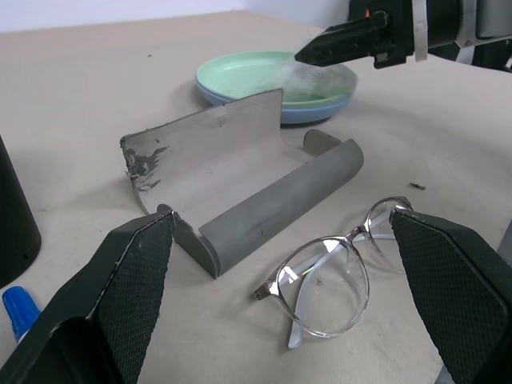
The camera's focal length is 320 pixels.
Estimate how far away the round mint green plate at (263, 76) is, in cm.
39.9
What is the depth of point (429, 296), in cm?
8.1
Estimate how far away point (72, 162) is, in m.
0.255
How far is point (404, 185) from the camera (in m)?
0.264
